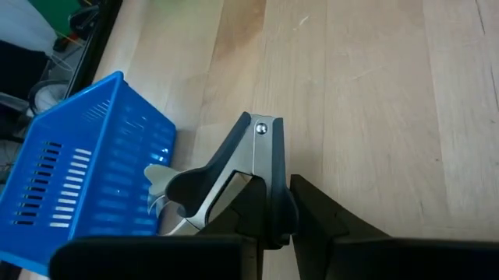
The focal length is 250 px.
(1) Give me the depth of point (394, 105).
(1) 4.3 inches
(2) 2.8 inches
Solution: 1
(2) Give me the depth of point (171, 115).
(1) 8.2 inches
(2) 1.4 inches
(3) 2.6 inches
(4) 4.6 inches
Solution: 1
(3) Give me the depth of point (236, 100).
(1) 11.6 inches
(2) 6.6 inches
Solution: 2
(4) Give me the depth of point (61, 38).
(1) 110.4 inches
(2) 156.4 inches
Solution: 2
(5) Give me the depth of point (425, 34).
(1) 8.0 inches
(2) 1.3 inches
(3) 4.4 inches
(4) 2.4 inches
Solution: 3
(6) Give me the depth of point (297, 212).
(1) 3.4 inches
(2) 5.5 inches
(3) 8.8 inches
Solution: 1
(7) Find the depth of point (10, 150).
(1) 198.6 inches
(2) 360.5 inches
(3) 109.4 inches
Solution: 3
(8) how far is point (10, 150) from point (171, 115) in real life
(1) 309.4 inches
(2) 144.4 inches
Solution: 2
